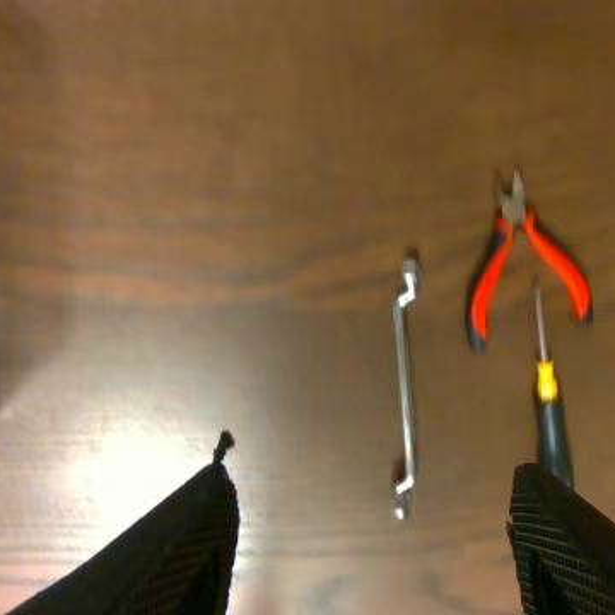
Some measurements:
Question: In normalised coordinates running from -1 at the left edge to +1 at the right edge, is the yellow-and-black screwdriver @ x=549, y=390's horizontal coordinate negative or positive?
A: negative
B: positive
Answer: B

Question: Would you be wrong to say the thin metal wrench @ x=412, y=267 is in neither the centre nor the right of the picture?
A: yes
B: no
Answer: A

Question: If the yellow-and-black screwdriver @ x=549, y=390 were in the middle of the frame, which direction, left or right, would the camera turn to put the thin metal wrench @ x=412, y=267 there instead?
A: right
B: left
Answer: B

